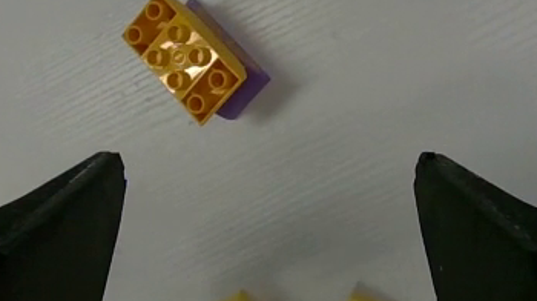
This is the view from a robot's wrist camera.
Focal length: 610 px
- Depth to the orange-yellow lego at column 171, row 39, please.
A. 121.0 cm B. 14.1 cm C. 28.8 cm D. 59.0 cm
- C. 28.8 cm
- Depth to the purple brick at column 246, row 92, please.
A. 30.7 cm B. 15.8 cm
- A. 30.7 cm
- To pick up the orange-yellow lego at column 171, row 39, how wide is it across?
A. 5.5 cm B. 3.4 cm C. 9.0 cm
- B. 3.4 cm
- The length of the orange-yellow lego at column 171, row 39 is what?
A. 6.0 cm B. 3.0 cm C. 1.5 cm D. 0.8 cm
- A. 6.0 cm
